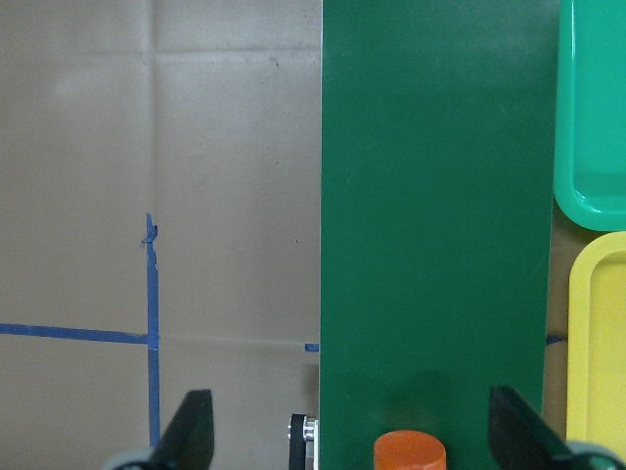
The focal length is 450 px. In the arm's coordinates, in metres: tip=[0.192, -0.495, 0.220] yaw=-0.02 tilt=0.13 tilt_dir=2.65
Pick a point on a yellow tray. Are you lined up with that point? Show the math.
Yellow tray: pixel (597, 357)
Spot straight below the gripper: (358, 313)
Gap right in the picture ~ 0.186 m
Gap up in the picture ~ -0.048 m
Picture right, in the arm's axes = (cos(yaw), sin(yaw)) = (cos(-0.02), sin(-0.02)) = (1.000, -0.020)
Picture up, in the arm's axes = (-sin(yaw), cos(yaw)) = (0.020, 1.000)
Move = gap right * picture right + gap up * picture up = 0.186 * (1.000, -0.020) + (-0.048) * (0.020, 1.000) = (0.185, -0.052) m
Goal = tip + move = (0.192, -0.495) + (0.185, -0.052) = (0.377, -0.547) m
Distance to move = sqrt(0.185**2 + (-0.052)**2) = 0.192 m
Lined up (within 0.02 m)? 0.192 >= 0.02, so no
